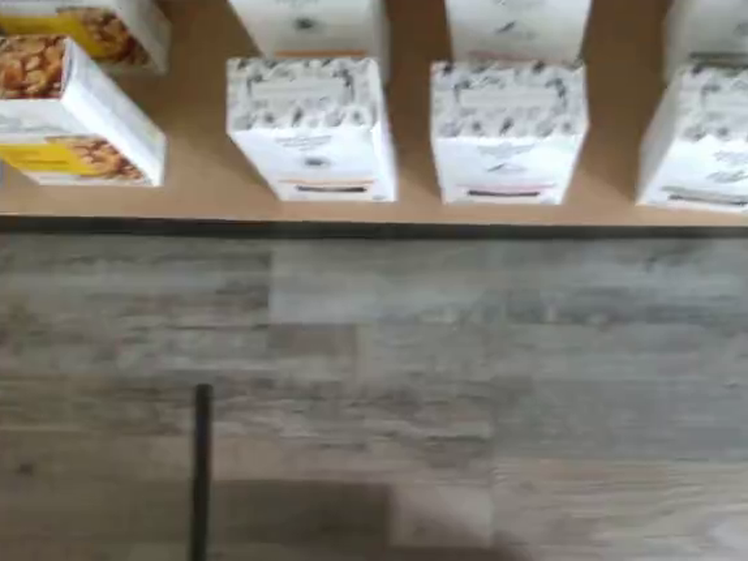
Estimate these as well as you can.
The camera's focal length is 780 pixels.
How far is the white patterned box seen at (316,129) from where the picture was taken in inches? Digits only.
25.1
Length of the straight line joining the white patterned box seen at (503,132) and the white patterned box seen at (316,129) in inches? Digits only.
5.9
